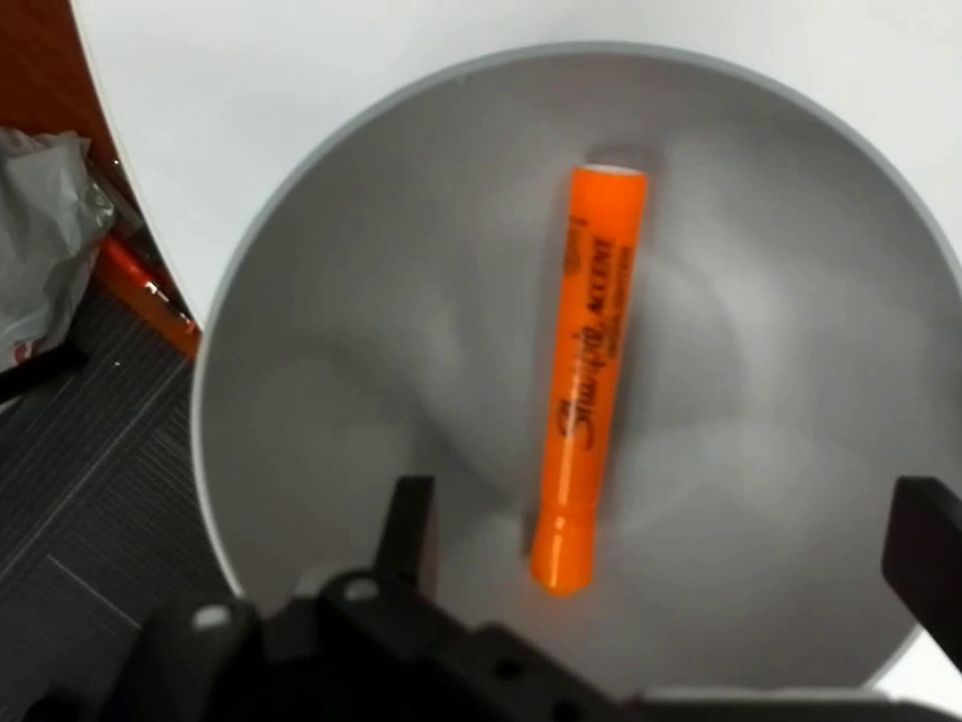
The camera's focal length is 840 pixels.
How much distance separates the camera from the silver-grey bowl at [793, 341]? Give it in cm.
22.2 centimetres
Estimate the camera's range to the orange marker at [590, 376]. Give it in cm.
21.5 centimetres
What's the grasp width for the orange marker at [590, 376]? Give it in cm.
1.7 centimetres
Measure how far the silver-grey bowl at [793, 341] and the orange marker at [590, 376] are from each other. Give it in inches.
2.2 inches
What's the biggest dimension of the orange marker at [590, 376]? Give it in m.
0.117 metres
